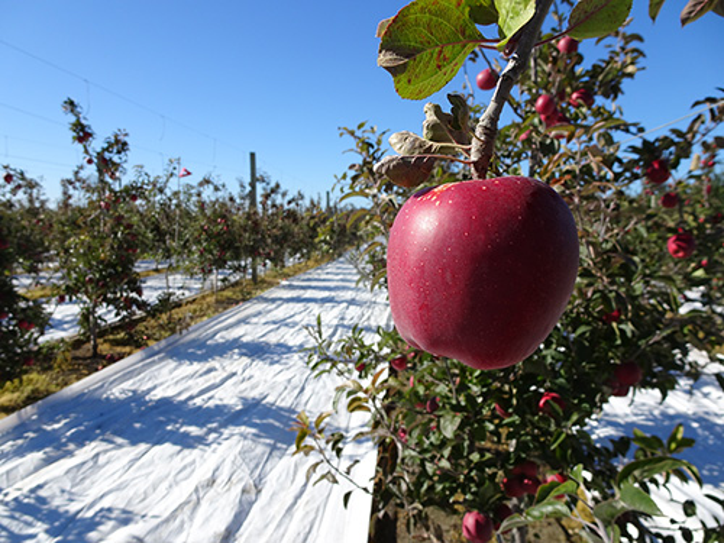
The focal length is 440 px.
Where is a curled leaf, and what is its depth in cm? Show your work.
Location: (406, 170)
Edge pixels: (374, 168), (432, 170)
Size in pixels = sqrt((432 - 374)**2 + (170 - 168)**2) = 58 px
Actual size ~ 2.8 cm
Distance from the camera = focal length * actual size / size in pixels = 440 * 2.8 / 58 = 21.2 cm
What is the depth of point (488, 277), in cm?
22.1
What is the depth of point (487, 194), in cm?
22.1
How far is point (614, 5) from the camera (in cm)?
19.3
